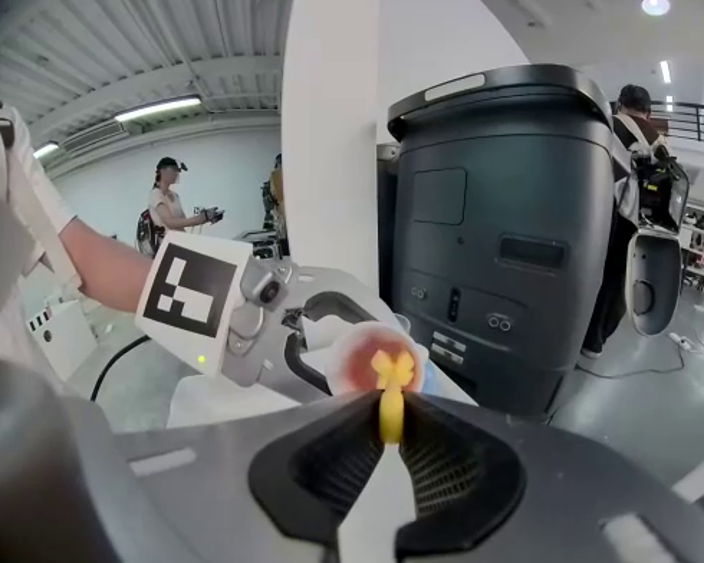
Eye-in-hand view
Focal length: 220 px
Along the camera's viewing axis, the spot at (414, 102) is thirty-six centimetres out.
Looking at the brush at (388, 410) and the spot at (224, 368), the one further back is the spot at (224, 368).
The actual distance between the brush at (388, 410) and the spot at (477, 394) is close to fifty-three centimetres.
The scene depth at the spot at (278, 374) is sixteen centimetres.
The distance from the camera to the spot at (433, 242) is forty-eight centimetres.
In the depth comparison of the spot at (227, 308) and the spot at (585, 165), the closer one is the spot at (227, 308).
In camera coordinates, the spot at (477, 394) has a depth of forty-six centimetres.
The 3D distance between the spot at (414, 102) and the spot at (224, 368) comes to fifty-three centimetres.
